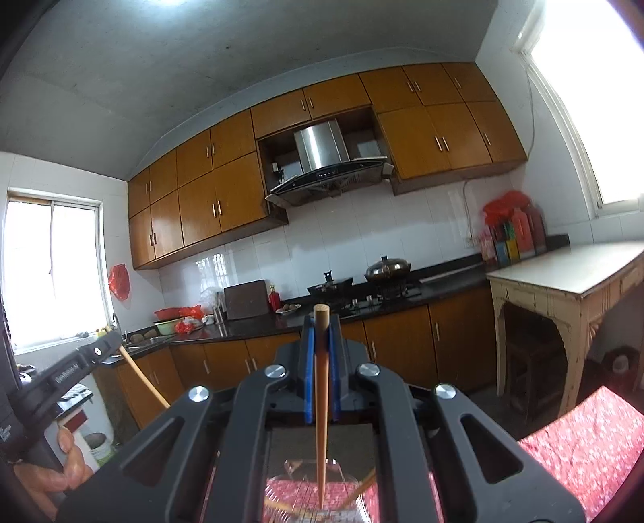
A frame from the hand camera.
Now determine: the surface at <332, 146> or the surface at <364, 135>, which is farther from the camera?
the surface at <364, 135>

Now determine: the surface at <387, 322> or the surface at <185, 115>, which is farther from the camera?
the surface at <185, 115>

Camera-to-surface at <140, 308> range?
197 centimeters

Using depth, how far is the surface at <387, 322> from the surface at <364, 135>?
152 centimeters

